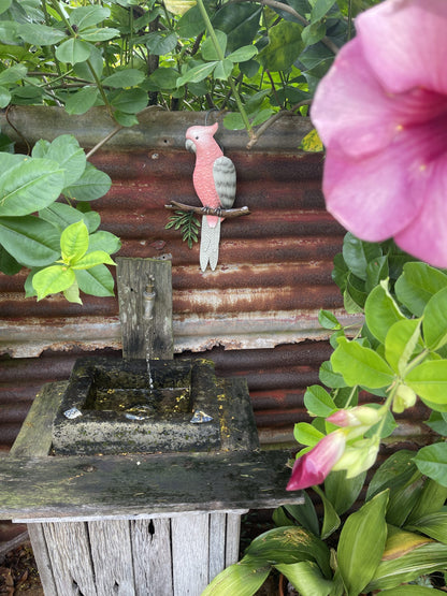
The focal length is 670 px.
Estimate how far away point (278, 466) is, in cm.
133.6
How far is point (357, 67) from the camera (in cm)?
64.3
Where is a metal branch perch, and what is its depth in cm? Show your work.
Position in the image: (208, 209)
Edges: (164, 205), (248, 214)
Span in pixels = √((248 − 164)² + (214 − 205)²) = 84 px
True span ≈ 18.6 cm
Depth = focal length × true span / span in pixels = 670 × 18.6 / 84 = 148.4 cm
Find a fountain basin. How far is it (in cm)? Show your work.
Position in the image: (139, 407)
Edges: (57, 411), (225, 403)
Span in pixels = √((225 − 57)² + (411 − 403)²) = 168 px
True span ≈ 34.9 cm
Depth = focal length × true span / span in pixels = 670 × 34.9 / 168 = 139.2 cm
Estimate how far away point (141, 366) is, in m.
1.499
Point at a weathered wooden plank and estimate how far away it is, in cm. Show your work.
Position in the image: (134, 308)
Edges: (140, 259), (150, 358)
Span in pixels = √((150 − 140)² + (358 − 259)²) = 100 px
True span ≈ 22.6 cm
Depth = focal length × true span / span in pixels = 670 × 22.6 / 100 = 151.4 cm
